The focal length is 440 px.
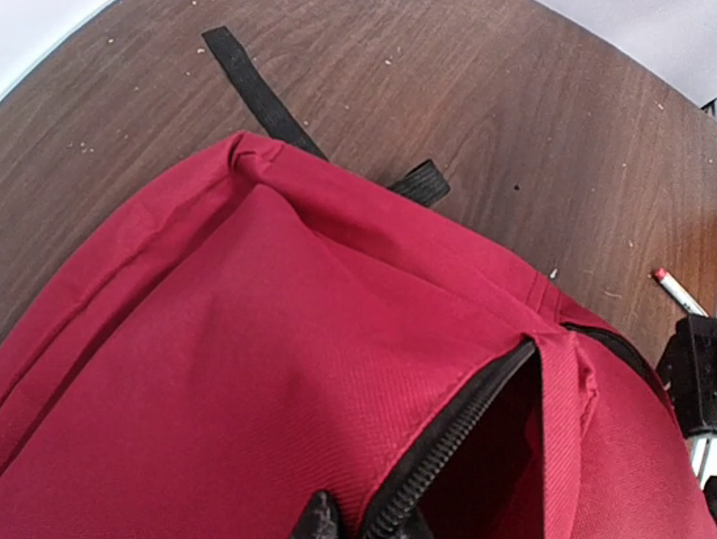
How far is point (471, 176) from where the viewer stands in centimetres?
33.5

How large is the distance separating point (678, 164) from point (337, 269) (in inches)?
17.09

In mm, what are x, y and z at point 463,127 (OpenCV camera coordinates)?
(88, -120, 353)

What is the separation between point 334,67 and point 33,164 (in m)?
0.275

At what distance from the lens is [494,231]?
0.318 meters

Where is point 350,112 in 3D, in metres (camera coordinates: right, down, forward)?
(-0.006, -0.128, 0.345)

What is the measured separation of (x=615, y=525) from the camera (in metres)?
0.123

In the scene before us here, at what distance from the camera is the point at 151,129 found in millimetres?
318

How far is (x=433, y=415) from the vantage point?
89 mm

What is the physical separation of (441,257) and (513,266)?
50 mm

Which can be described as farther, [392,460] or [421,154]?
[421,154]

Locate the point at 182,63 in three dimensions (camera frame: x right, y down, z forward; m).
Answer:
(-0.158, -0.187, 0.349)

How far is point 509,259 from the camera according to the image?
0.738 feet

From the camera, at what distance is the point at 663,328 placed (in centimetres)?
30.7

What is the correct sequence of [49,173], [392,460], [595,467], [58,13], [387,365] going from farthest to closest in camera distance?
[58,13]
[49,173]
[595,467]
[387,365]
[392,460]

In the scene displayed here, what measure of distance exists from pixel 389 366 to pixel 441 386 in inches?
0.54

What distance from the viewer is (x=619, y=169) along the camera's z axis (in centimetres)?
36.5

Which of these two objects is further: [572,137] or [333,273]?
[572,137]

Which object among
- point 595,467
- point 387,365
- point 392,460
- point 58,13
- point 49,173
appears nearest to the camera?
point 392,460

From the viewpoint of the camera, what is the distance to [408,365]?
0.102 m

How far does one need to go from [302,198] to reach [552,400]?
0.484ft

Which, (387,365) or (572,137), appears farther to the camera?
(572,137)

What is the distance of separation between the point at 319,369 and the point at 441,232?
0.407ft
